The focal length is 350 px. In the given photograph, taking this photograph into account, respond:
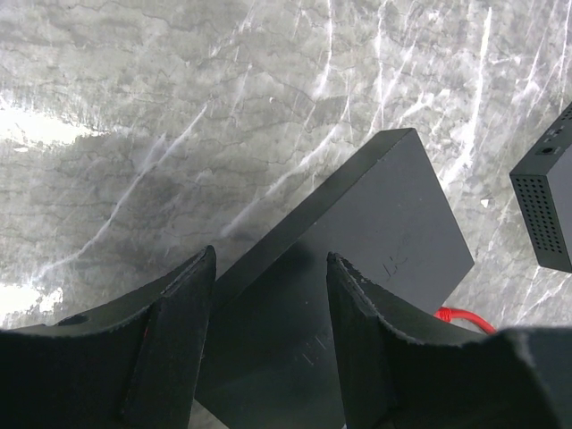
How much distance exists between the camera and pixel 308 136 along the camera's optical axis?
17.6cm

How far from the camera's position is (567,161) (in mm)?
249

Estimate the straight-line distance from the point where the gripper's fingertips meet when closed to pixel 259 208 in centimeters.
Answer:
2.9

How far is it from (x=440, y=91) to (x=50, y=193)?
0.703 feet

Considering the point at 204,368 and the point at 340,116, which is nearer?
the point at 204,368

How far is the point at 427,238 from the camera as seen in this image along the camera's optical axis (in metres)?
0.180

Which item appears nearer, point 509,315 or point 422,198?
point 422,198

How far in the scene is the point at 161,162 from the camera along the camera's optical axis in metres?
0.145

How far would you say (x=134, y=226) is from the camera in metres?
0.143

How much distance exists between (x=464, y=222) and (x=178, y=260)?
7.66 inches

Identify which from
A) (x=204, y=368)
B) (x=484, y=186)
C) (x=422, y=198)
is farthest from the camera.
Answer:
(x=484, y=186)

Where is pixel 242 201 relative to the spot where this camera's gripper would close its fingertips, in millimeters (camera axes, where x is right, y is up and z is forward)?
(-14, 25, 15)

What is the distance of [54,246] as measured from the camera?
0.131 m

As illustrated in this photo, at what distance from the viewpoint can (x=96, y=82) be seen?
0.130m

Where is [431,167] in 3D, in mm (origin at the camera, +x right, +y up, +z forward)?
(74, 25, 177)

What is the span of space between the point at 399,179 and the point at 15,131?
0.158 meters

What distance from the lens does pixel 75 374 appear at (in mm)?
53

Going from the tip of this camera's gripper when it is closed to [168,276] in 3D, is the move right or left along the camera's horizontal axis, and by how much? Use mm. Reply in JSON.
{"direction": "left", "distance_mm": 31}

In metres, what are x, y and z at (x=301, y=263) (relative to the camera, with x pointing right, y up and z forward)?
(0.007, -0.020, 0.152)

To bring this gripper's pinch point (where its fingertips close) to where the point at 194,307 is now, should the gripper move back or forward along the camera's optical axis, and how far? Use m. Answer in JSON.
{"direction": "back", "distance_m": 0.034}

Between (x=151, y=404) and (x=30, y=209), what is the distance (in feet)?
0.291

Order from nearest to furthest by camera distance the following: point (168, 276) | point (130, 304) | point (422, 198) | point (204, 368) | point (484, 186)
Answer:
point (130, 304)
point (168, 276)
point (204, 368)
point (422, 198)
point (484, 186)

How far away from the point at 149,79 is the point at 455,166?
0.630 feet

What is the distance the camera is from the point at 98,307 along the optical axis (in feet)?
0.282

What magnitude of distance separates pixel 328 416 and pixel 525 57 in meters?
0.275

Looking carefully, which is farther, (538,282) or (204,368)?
(538,282)

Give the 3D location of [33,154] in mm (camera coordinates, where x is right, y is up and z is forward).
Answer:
(-90, 22, 124)
